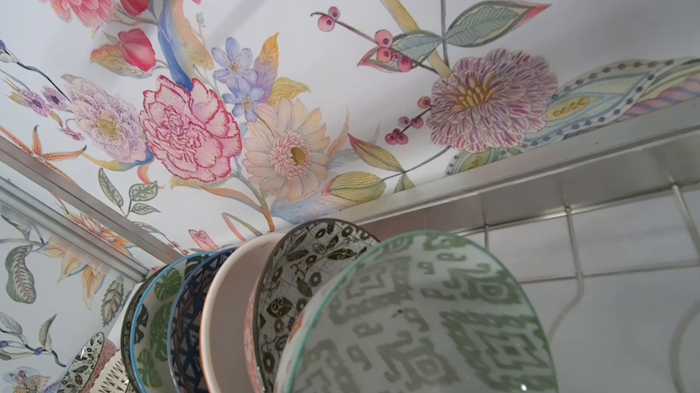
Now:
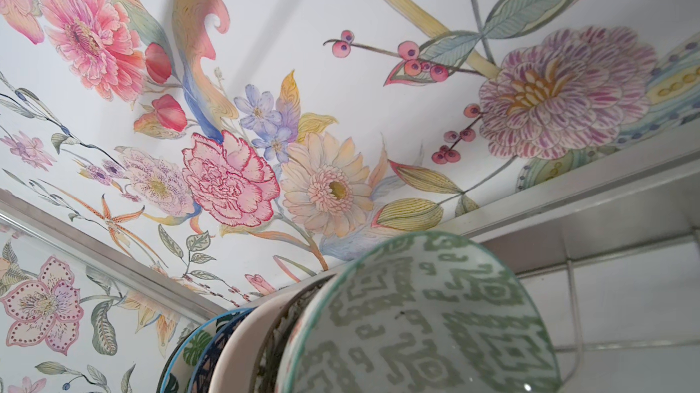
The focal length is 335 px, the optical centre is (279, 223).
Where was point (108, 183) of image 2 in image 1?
[45, 114]
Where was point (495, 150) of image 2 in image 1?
[436, 139]
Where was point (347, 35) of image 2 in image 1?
[333, 11]
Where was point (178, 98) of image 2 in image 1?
[149, 35]
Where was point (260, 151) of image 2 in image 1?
[228, 107]
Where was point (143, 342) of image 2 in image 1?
[66, 292]
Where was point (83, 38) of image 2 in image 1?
out of view
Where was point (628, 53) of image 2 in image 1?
[540, 78]
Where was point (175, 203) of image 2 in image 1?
[124, 147]
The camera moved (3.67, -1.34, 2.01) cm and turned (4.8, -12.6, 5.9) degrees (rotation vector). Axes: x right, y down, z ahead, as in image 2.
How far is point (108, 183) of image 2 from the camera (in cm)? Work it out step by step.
Same point in image 1: (45, 114)
Lens distortion: small
Corrected for the turn = (45, 114) rotated by (-4.8, 12.6, -5.9) degrees = (138, 173)
Shift in x = 138 − 108 = 30 px
Pixels from centre = 138 − 279 = -141 px
Depth = (focal length × move right − pixels from centre × move ahead) ÷ shift = (335 × 3.67 − (-141) × 2.01) ÷ 30 = (1229.45 − (-283.41)) ÷ 30 = 1512.86 ÷ 30 = 50.4 cm
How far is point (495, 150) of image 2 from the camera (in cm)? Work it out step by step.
Same point in image 1: (436, 139)
Lens distortion: small
Corrected for the turn = (436, 139) rotated by (-4.8, 12.6, -5.9) degrees = (523, 137)
Shift in x = 523 − 495 = 28 px
Pixels from centre = 523 − 279 = 244 px
Depth = (focal length × move right − pixels from centre × move ahead) ÷ shift = (335 × 3.67 − 244 × 2.01) ÷ 28 = (1229.45 − 490.44) ÷ 28 = 739.01 ÷ 28 = 26.4 cm
